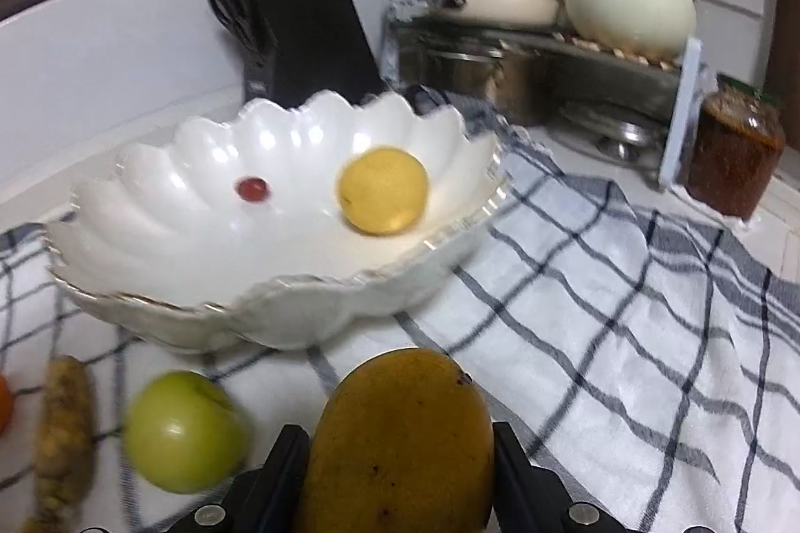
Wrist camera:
If a vertical crop line were drawn between the jar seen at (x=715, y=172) and the lemon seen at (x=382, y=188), which side, right or left, should you keep to retain the jar? -> Right
After swapping the positions of the jar and the lemon in an editor, which side of the lemon is the jar on, right or left? -> Left
